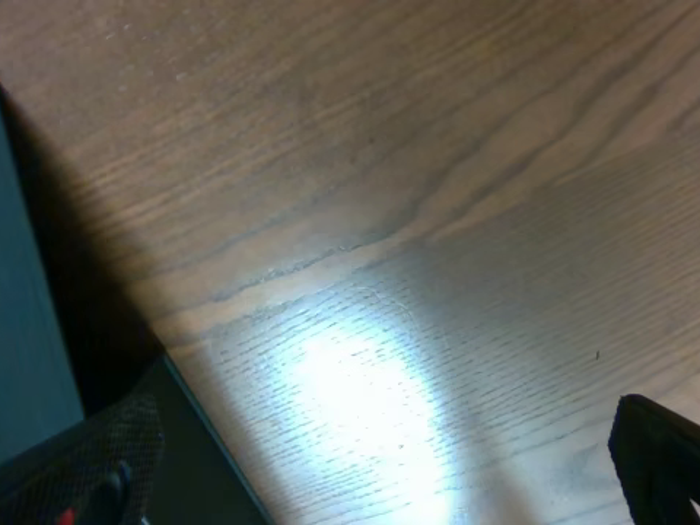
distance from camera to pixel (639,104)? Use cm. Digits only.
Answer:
24.3
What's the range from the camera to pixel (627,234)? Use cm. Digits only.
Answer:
26.5
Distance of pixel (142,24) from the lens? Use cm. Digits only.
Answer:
23.5
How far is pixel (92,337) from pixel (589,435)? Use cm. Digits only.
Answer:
32.1
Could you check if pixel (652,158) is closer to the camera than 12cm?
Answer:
No.
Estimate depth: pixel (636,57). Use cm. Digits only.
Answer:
23.6
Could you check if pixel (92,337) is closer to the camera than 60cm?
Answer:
Yes.
